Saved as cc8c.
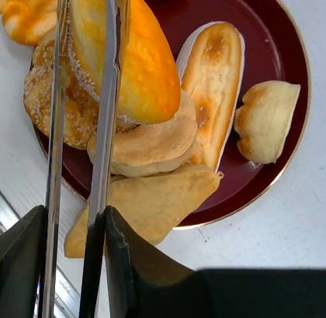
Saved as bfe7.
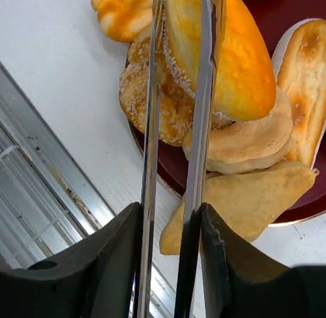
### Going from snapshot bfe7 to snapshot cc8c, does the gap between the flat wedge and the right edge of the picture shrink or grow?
grow

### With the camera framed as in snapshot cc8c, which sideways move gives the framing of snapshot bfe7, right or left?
left

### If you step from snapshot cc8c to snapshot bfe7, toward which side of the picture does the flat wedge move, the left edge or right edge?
right edge

